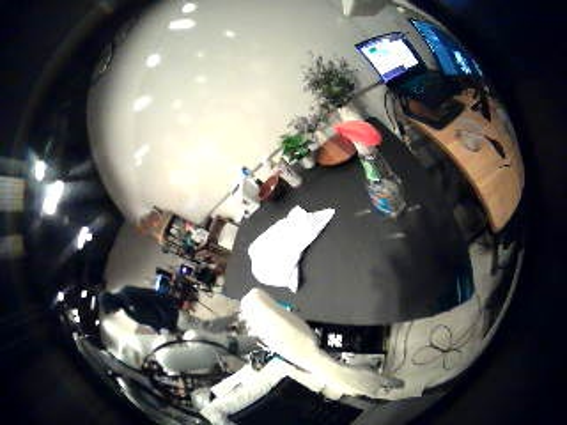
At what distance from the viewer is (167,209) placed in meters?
1.864

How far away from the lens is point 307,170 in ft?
2.463

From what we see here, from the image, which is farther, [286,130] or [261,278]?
[286,130]

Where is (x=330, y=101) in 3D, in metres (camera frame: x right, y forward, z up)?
(0.230, 0.512, 0.523)

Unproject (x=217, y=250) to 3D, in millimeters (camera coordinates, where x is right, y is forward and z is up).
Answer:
(-804, 1509, -499)

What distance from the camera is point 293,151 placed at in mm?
672

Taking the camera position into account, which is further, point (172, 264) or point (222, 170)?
point (172, 264)

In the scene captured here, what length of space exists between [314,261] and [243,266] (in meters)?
0.461

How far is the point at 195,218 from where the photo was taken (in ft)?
6.370

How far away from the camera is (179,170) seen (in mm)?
1154

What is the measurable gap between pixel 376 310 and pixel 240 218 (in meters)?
1.711

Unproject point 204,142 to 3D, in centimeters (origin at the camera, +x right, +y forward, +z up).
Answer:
(-62.0, 90.3, 53.8)

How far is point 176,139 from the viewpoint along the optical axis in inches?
34.08

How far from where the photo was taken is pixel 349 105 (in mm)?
490

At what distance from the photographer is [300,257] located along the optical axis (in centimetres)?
47.7

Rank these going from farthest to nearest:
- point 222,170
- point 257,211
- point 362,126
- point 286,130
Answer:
point 222,170 → point 257,211 → point 286,130 → point 362,126

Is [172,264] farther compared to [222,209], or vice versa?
[172,264]

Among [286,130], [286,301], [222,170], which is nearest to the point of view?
[286,301]

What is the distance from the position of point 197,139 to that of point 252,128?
0.480 meters

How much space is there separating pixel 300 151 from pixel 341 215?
36.2cm

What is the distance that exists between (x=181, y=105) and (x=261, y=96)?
0.603 metres

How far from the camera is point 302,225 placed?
0.494 metres

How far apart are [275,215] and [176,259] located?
18.093 feet
